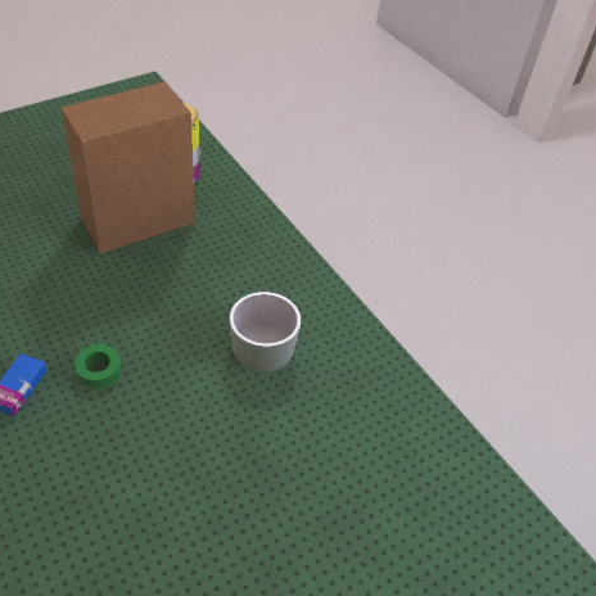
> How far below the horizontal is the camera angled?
roughly 48 deg
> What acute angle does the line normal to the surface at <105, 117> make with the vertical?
roughly 0 deg
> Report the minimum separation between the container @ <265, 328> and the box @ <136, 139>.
roughly 21 cm
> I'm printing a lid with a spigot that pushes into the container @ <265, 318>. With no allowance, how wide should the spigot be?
roughly 8 cm
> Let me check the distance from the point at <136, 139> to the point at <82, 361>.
roughly 30 cm
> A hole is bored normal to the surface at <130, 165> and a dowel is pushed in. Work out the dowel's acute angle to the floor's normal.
roughly 90 deg
